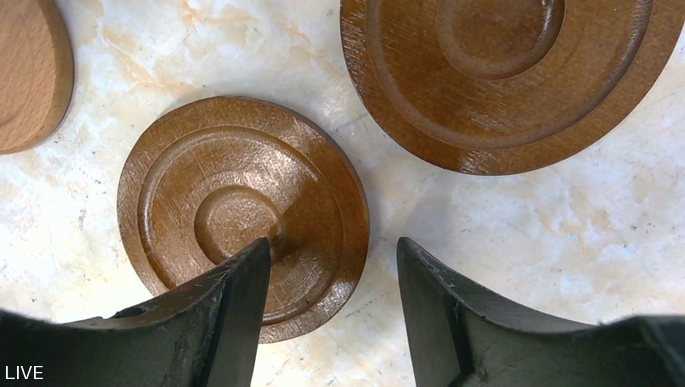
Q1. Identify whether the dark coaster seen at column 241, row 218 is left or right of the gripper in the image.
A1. left

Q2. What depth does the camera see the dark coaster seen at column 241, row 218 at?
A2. 6 in

